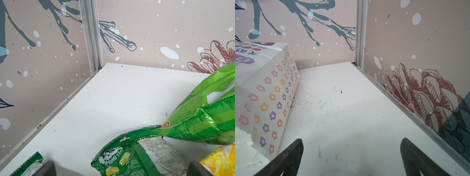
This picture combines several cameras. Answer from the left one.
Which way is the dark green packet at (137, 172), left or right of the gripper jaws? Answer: right
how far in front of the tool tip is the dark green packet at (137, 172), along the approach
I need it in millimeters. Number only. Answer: 39
